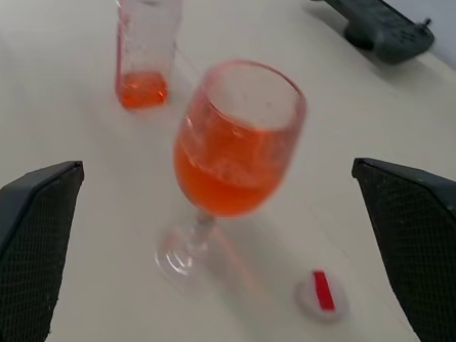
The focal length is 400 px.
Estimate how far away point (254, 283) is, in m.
0.316
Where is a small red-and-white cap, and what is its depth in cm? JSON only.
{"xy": [321, 294], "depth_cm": 30.4}
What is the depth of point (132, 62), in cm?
39.6
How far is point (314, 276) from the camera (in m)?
0.312
